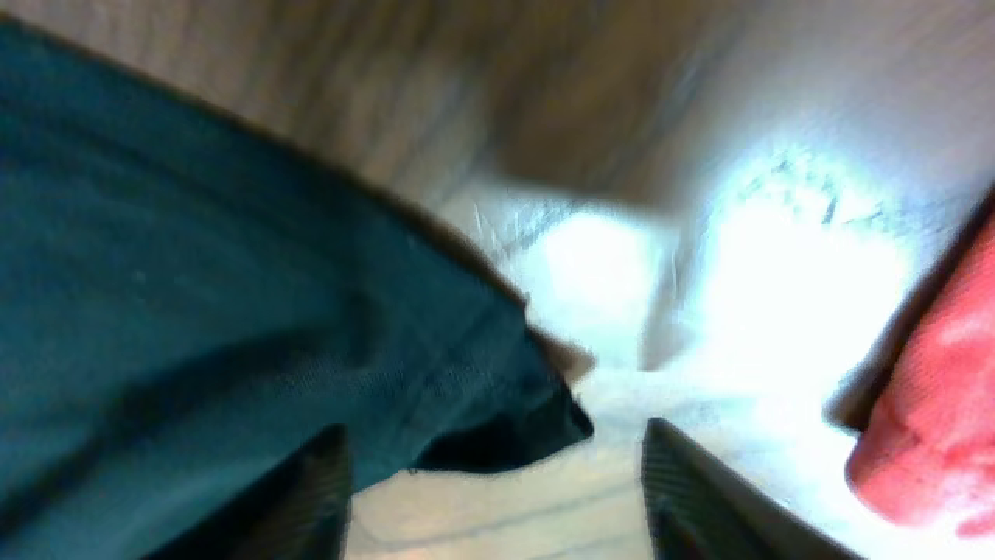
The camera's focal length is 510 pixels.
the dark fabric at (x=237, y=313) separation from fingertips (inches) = 2.5
